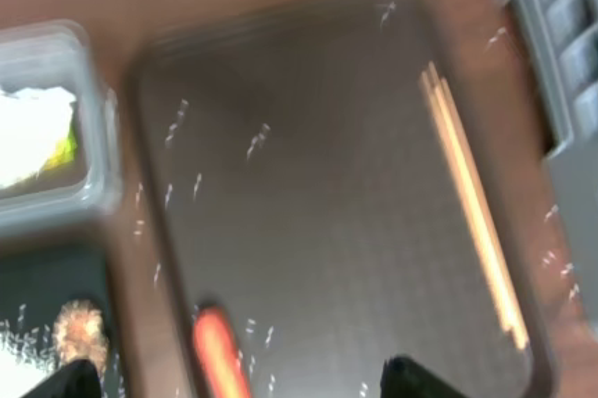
1. Would the gripper be moving toward the shallow black tray at (317, 240) if it shifted to the right? Write 1 for yes and 0 for no.
1
2. With the shallow black tray at (317, 240) as the goal, is the required motion of the orange carrot to the left or to the right in the image?
right
3. When the shallow black tray at (317, 240) is moved to the orange carrot, is the motion up or down in the image?
down
